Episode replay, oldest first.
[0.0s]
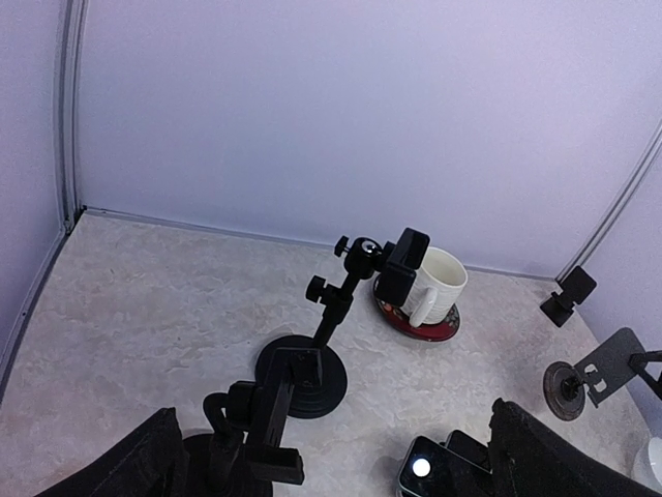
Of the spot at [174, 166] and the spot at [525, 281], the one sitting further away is the spot at [525, 281].
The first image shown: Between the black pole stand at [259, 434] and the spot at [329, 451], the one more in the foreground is the black pole stand at [259, 434].
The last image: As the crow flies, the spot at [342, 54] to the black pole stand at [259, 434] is 47.2 centimeters.
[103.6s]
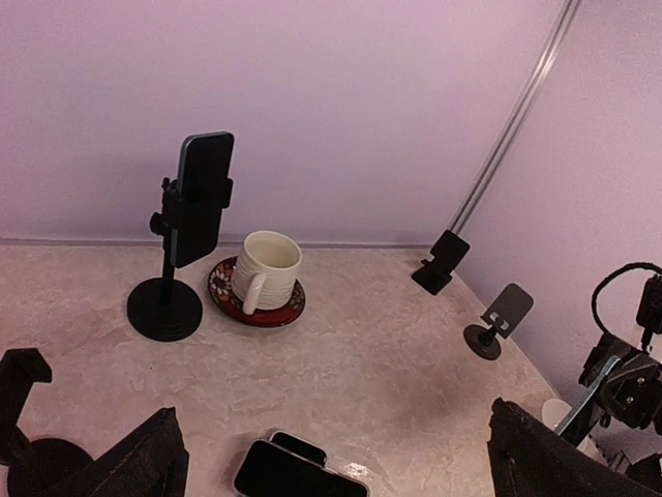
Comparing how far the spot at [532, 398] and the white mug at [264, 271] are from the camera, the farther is the spot at [532, 398].
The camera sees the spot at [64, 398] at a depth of 32.1 centimeters.
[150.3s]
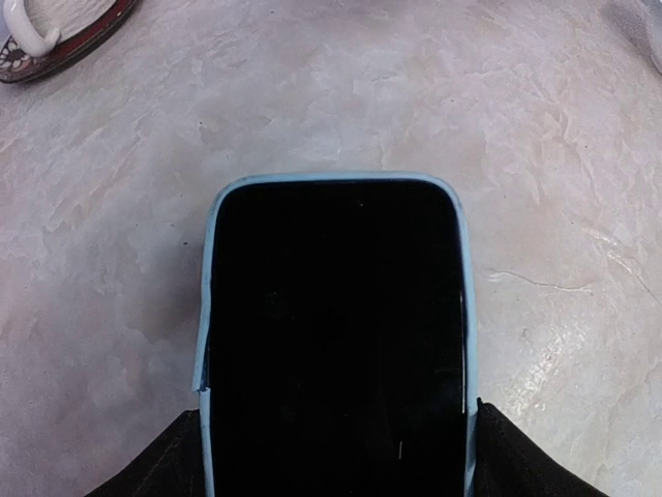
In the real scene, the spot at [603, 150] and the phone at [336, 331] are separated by 21.0 centimeters, point to point.
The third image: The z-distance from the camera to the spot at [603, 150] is 18.1 centimeters.
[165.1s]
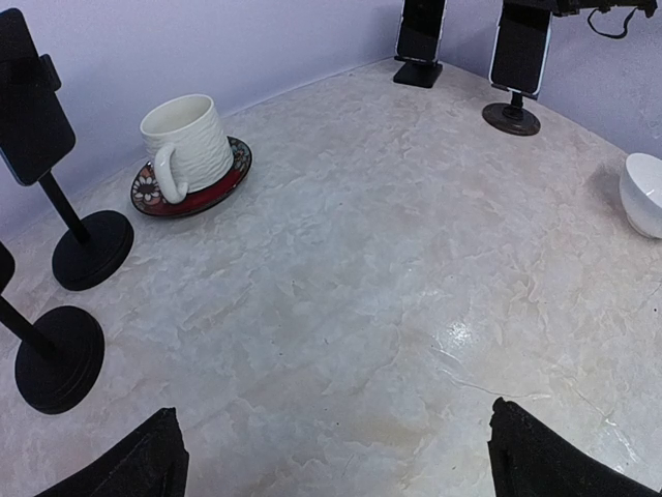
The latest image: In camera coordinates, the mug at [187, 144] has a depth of 35.8 centimeters.
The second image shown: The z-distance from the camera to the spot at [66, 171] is 45.7 centimeters.
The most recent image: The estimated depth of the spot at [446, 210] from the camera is 37.0 centimeters.
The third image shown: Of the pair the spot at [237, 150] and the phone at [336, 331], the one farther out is the spot at [237, 150].
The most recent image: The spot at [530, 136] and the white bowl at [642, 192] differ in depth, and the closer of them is the white bowl at [642, 192].
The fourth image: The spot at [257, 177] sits 42.8 centimeters from the camera.
